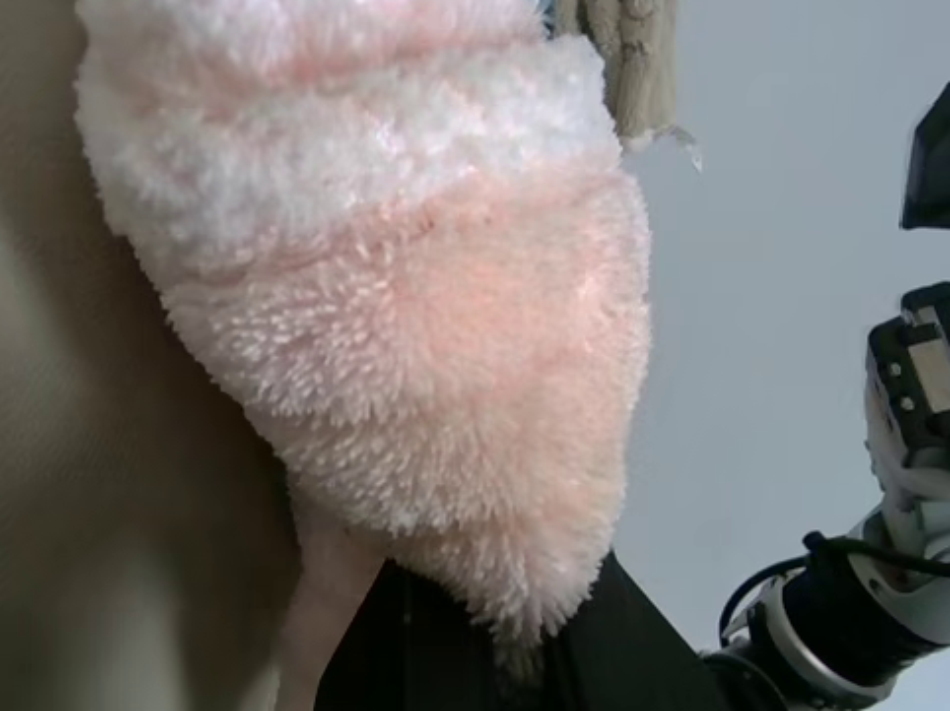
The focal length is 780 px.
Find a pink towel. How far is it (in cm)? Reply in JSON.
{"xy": [371, 195], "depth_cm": 5.9}
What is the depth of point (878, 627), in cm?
31.0
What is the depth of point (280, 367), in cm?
6.1
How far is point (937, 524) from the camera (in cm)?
27.2
